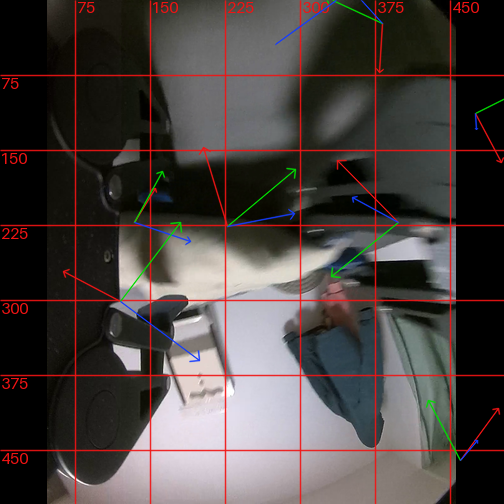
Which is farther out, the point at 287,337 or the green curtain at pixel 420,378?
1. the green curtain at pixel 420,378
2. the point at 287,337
2.
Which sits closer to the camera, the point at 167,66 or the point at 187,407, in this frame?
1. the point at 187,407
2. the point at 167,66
2.
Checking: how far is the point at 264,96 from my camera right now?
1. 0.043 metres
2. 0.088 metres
2.
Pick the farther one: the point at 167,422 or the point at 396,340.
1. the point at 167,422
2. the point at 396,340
1.
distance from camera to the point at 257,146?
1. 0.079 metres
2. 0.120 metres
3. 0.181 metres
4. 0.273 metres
2.
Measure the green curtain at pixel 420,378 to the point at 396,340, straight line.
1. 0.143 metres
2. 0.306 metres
2.
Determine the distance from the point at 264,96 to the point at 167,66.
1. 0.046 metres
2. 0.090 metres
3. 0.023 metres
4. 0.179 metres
1.
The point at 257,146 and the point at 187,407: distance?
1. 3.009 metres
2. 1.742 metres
2.
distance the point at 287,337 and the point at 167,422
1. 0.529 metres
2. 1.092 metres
2.
